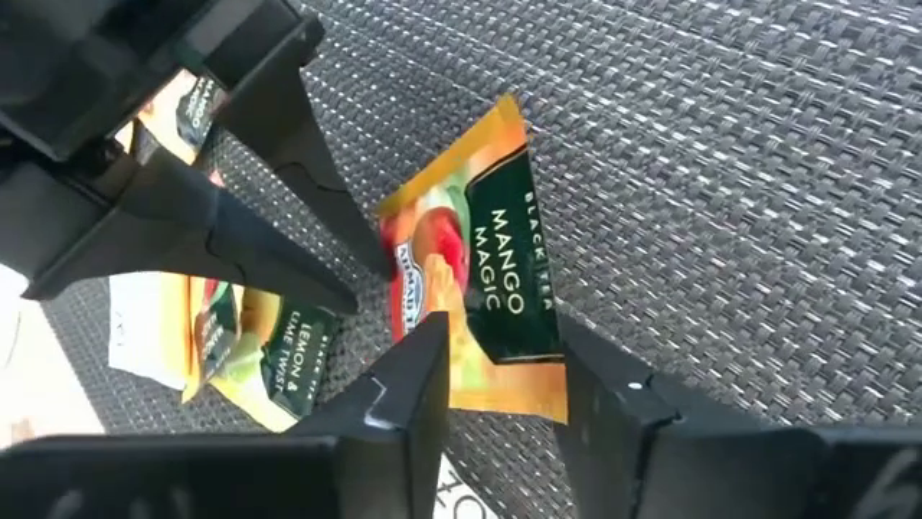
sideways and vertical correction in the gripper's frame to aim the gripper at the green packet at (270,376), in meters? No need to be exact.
Left: 0.08 m and down: 0.05 m.
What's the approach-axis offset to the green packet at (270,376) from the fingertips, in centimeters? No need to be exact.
6 cm.
